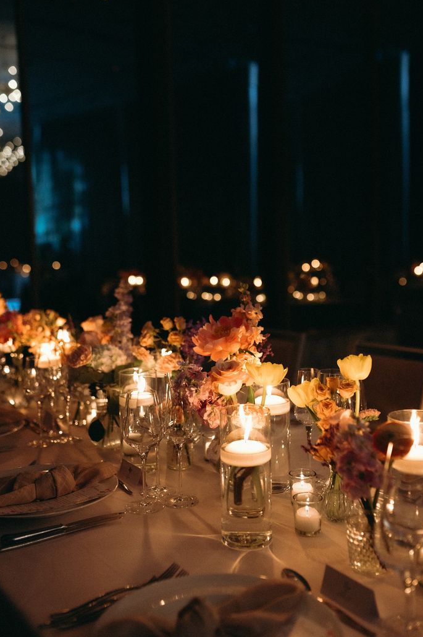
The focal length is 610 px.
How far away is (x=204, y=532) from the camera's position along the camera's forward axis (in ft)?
3.80

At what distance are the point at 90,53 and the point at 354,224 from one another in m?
3.67

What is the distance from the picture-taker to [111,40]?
6.72m

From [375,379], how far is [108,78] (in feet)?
23.1

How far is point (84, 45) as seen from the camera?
6.77 meters

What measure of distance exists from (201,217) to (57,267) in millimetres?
2444

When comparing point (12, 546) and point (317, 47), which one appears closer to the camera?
point (12, 546)

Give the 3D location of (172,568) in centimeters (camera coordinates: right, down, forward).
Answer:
(-6, 41, 100)

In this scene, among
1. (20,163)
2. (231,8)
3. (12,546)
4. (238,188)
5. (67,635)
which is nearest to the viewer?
(67,635)

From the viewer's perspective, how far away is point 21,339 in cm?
229

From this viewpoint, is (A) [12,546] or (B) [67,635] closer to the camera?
(B) [67,635]

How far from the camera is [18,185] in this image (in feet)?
17.2

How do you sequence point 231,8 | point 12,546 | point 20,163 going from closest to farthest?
point 12,546
point 20,163
point 231,8

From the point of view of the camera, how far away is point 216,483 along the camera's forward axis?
1.43 meters

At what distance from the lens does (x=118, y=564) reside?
1.03 m

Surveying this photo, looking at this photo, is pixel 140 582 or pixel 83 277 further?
pixel 83 277

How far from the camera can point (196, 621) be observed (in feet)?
2.46

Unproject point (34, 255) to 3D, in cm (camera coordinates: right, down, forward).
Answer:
(-146, -52, 504)

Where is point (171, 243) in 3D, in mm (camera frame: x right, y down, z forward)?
(-264, -496, 4073)

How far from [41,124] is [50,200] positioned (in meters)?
1.23

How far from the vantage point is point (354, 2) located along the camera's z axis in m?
5.89

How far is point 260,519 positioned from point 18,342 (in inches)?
60.8

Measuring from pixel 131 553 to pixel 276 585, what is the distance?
34 cm
